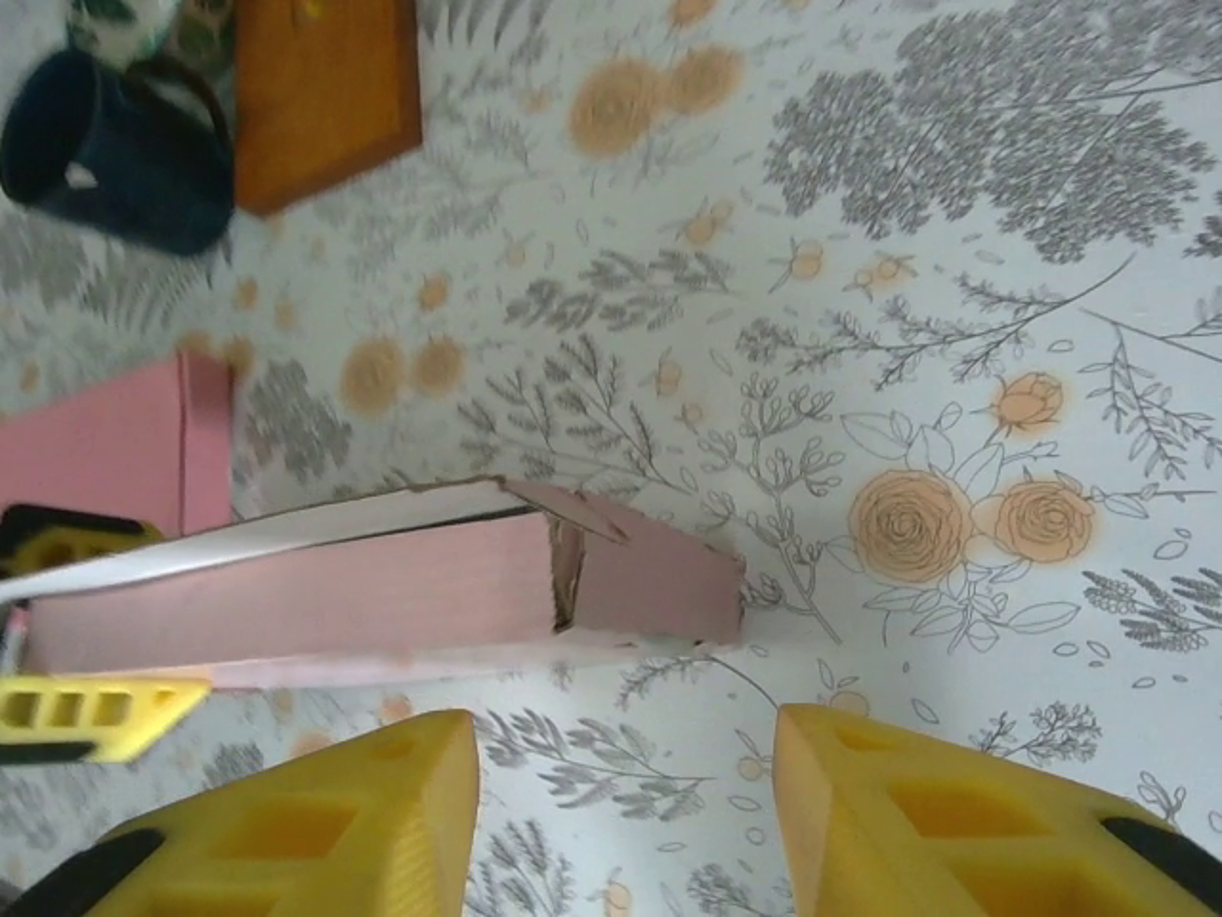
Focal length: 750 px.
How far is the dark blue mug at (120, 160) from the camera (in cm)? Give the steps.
Real size ≈ 9.4 cm
Endpoints: (98, 228), (155, 58)
Size in the image = √((155 - 98)² + (228 - 58)²) = 179 px
Depth = focal length · real size / size in the image = 750 · 9.4 / 179 = 39.4 cm
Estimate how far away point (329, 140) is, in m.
0.39
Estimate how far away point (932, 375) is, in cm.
25.9
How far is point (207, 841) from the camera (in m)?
0.06
